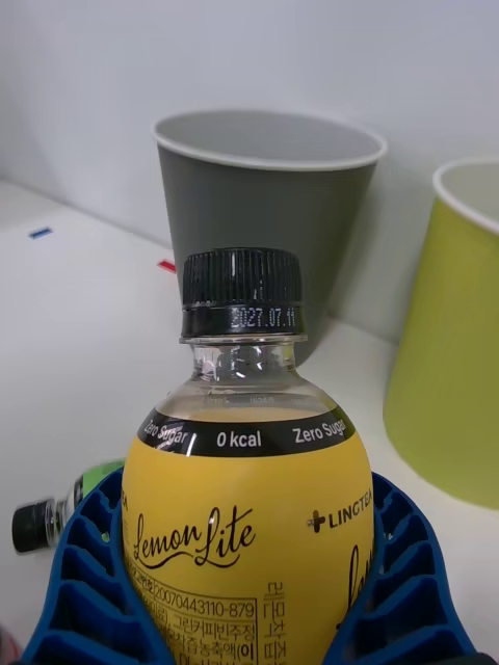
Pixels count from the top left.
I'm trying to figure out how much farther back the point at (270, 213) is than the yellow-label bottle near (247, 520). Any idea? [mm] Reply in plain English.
The extra depth of the point at (270, 213) over the yellow-label bottle near (247, 520) is 218 millimetres.
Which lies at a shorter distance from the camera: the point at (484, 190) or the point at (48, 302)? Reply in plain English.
Comparing the point at (484, 190) and the point at (48, 302), the smaller distance from the camera belongs to the point at (484, 190).
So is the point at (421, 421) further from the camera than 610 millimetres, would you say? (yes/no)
No
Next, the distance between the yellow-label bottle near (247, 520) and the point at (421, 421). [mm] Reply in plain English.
Straight-line distance, the yellow-label bottle near (247, 520) to the point at (421, 421): 284 millimetres.
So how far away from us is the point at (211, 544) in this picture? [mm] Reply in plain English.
Looking through the camera, the point at (211, 544) is about 85 millimetres away.
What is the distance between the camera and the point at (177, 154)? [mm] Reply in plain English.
The distance between the lens and the point at (177, 154) is 298 millimetres.
